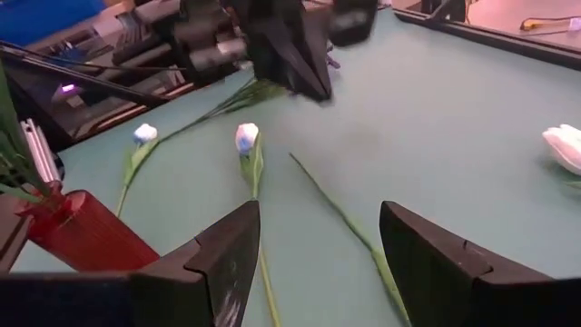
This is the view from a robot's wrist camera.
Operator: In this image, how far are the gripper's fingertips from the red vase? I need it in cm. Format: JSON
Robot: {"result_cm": 21.9}
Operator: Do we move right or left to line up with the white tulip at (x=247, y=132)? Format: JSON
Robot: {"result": "left"}
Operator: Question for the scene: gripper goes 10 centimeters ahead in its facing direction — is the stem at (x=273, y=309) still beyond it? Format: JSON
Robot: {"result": false}
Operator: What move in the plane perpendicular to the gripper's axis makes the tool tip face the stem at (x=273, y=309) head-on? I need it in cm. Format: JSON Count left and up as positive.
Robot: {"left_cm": 2.7, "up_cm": -13.9}
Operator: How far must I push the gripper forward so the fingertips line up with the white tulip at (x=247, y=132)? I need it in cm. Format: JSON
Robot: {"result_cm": 29.8}
